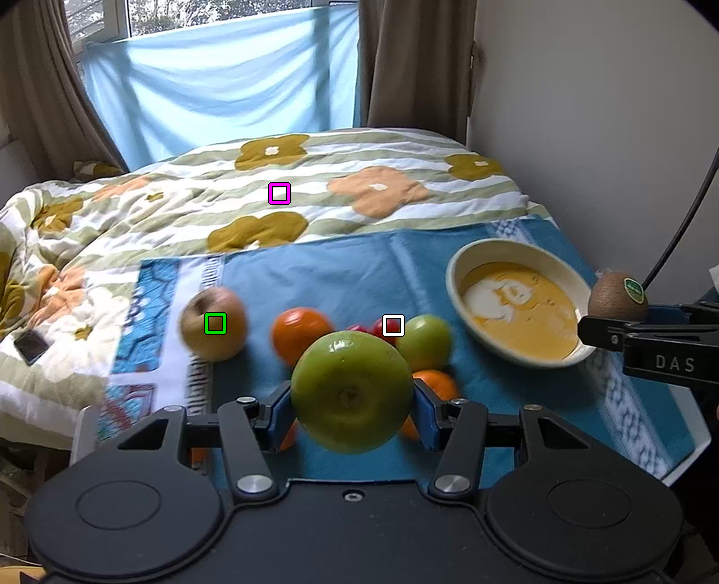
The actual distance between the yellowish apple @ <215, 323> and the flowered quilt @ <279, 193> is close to seventy-two centimetres.
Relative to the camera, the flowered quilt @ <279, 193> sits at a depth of ninety-one centimetres.
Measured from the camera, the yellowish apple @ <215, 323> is twenty-nine centimetres away.
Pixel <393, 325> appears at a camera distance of thirty-three centimetres.
